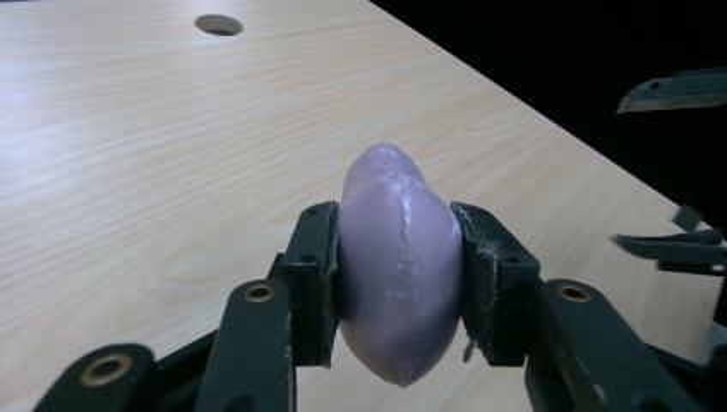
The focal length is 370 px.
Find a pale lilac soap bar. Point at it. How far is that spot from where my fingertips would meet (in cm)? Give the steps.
Where the fingertips would meet: at (395, 230), depth ≈ 11.4 cm
Pale lilac soap bar: at (400, 236), depth ≈ 7.8 cm
Forward = object depth - fingertip depth = 7.8 - 11.4 = -3.6 cm
Right of the fingertips ≈ -0.2 cm
Down from the fingertips ≈ -0.1 cm
Distance = √(forward² + right² + down²) = √((-3.6)² + (-0.2)² + (-0.1)²) = 3.6 cm
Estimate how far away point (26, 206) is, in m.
0.22
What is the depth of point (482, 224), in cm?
9.0
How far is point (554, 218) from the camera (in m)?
0.34
